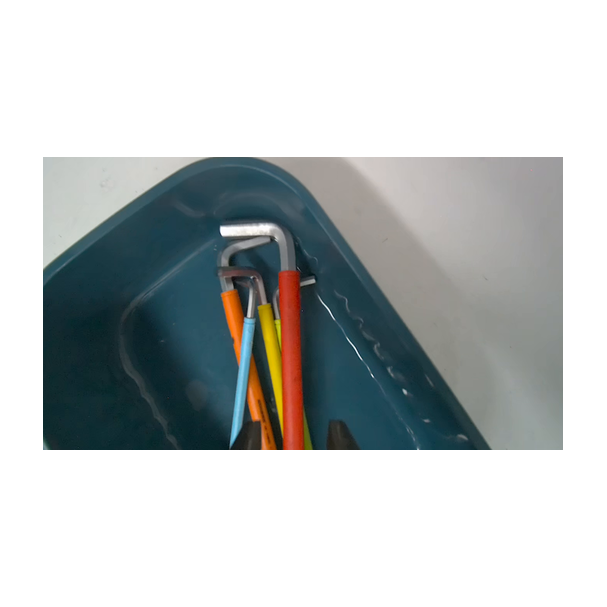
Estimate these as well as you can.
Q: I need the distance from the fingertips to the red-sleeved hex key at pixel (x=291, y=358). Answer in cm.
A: 6.1 cm
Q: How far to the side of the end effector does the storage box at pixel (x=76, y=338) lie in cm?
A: 11.9 cm left
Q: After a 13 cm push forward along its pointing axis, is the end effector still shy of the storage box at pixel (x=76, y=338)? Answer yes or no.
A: no
